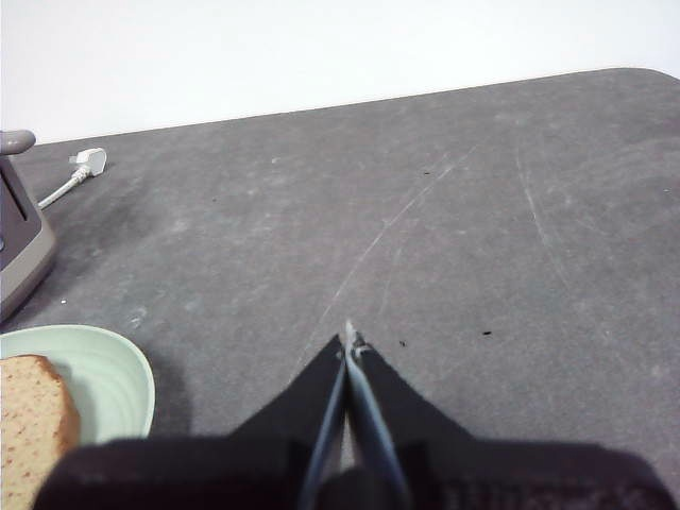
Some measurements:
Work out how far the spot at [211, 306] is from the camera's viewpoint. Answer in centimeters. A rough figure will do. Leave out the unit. 36
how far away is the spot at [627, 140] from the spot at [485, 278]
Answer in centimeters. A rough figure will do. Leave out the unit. 29
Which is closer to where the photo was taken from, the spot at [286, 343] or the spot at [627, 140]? spot at [286, 343]
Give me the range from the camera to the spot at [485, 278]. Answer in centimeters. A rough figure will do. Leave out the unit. 34
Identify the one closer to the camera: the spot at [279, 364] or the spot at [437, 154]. spot at [279, 364]
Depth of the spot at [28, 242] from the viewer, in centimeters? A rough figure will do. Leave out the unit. 38
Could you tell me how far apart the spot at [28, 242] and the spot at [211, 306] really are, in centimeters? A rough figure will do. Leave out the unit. 16
